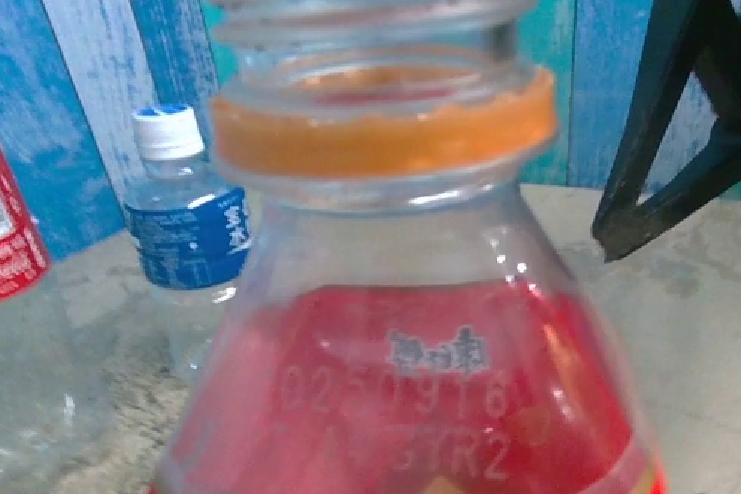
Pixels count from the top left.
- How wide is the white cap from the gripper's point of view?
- Around 0.030 m.
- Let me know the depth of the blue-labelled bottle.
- Around 0.299 m.
